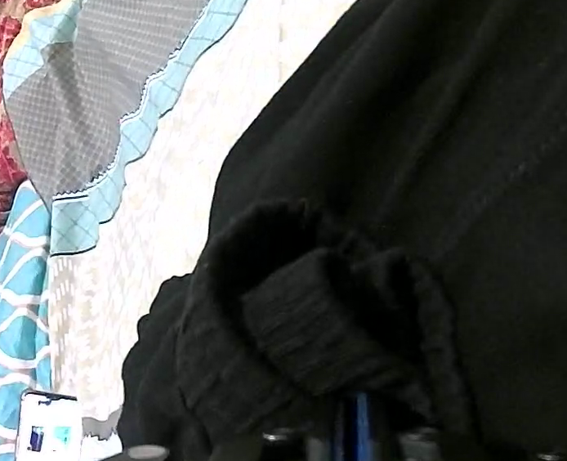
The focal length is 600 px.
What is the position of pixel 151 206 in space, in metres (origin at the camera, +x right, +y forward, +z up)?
(-0.112, 0.510, 0.021)

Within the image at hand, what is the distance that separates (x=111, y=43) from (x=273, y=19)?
45.1cm

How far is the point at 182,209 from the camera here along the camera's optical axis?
417mm

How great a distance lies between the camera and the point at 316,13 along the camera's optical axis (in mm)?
317

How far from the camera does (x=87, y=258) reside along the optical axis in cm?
81.9

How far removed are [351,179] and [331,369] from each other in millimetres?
65

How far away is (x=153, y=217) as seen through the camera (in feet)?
1.60

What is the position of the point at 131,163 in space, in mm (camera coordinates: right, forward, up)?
(-165, 648, 73)

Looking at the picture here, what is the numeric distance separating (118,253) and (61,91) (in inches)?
14.86

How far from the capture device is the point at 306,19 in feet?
1.07

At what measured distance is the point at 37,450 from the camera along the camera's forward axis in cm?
59.1

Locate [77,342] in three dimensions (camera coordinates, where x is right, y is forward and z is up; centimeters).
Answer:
(-27.1, 75.3, -14.1)

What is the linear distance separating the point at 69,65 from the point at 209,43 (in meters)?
0.46

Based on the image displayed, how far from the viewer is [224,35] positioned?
18.56 inches

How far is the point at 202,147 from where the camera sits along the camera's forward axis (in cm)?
42.3

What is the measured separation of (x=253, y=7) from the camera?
0.42 meters
